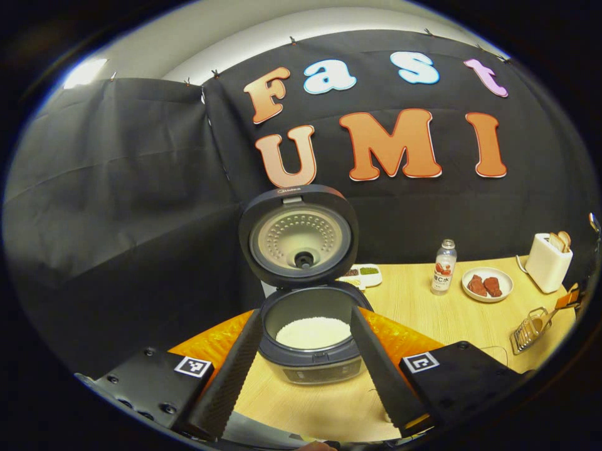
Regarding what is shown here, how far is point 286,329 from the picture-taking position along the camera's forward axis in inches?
15.74

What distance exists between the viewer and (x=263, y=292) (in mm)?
1243

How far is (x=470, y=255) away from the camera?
597mm

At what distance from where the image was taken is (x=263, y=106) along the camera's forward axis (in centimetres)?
78.3

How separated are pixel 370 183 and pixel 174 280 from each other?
0.894 meters

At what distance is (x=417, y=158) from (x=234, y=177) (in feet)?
2.906

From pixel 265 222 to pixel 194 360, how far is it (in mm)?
301

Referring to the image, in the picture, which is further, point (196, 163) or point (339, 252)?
point (196, 163)

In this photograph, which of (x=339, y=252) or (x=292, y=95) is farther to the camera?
(x=292, y=95)

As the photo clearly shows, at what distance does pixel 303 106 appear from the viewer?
2.306ft

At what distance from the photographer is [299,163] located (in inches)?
32.32

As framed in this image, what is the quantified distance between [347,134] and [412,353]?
2.537 feet

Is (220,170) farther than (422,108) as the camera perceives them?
Yes

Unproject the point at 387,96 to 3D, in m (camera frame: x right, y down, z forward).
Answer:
(0.317, -0.543, 0.542)

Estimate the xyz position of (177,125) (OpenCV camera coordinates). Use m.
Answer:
(-0.609, -0.566, 0.740)

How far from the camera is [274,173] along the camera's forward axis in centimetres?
89.9

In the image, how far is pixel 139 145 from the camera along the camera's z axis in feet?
1.838
